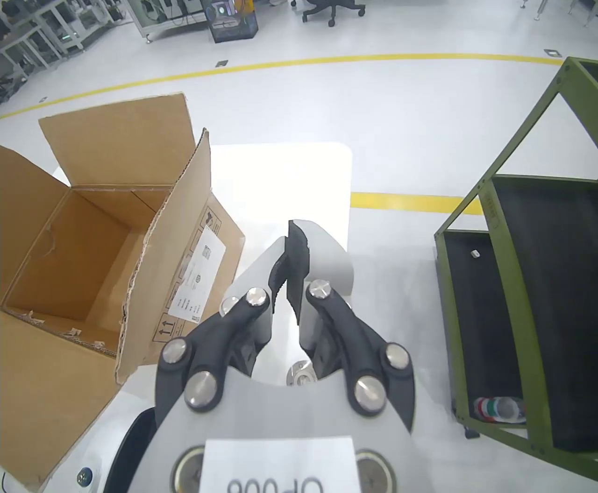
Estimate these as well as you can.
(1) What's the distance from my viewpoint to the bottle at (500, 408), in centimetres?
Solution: 54.1 centimetres.
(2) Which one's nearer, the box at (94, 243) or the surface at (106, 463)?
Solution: The box at (94, 243).
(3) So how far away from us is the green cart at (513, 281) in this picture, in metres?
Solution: 0.476 metres.
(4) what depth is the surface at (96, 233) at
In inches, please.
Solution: 18.0 inches.
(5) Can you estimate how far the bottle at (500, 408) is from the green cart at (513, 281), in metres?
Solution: 0.373 metres.
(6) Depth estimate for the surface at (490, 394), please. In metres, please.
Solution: 0.639 metres.
